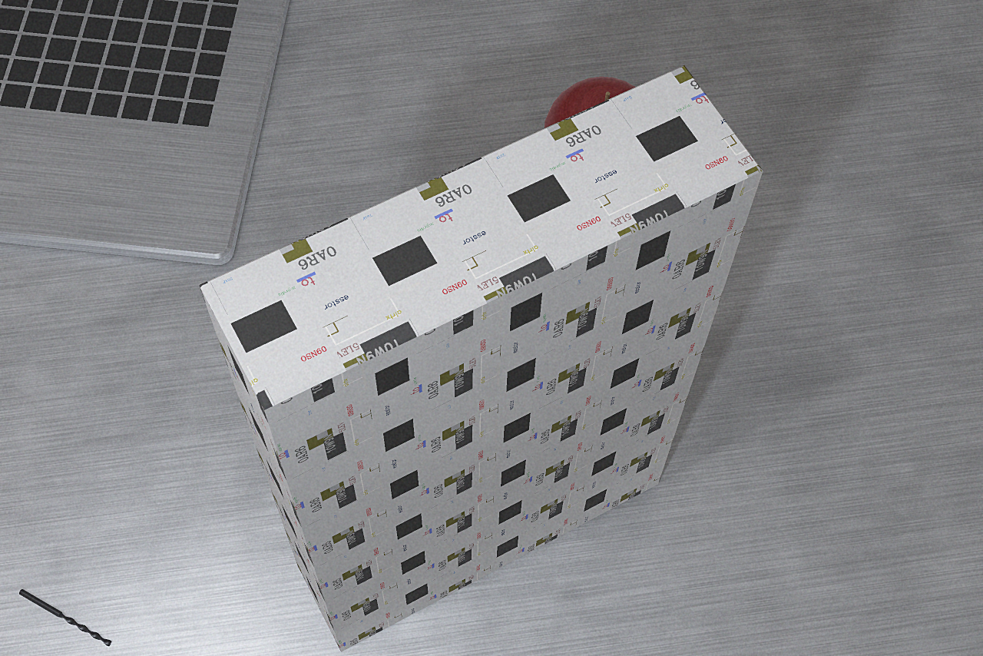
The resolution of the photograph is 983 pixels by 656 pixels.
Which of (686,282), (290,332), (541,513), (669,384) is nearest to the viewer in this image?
(290,332)

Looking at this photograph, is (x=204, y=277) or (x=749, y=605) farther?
(x=204, y=277)

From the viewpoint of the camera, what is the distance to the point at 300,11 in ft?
3.067

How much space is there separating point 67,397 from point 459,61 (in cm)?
32.1

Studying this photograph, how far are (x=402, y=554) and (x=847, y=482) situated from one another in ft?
0.890

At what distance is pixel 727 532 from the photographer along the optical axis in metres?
0.780

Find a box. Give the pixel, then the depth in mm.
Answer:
[486, 349], 516 mm

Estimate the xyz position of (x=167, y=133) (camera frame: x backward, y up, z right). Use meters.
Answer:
(-0.876, 0.119, -0.198)

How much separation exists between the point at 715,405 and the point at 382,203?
0.364 meters

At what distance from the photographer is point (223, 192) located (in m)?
0.858

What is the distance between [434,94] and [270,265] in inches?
17.26

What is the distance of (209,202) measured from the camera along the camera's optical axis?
0.855 metres

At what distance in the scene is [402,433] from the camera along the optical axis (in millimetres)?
541

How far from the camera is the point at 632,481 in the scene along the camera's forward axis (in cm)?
75.9

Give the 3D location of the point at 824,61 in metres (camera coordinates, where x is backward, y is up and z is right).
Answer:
(-0.923, 0.171, 0.214)

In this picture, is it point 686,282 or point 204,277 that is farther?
point 204,277

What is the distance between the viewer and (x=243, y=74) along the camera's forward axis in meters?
0.897

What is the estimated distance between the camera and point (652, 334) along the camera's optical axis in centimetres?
59.0
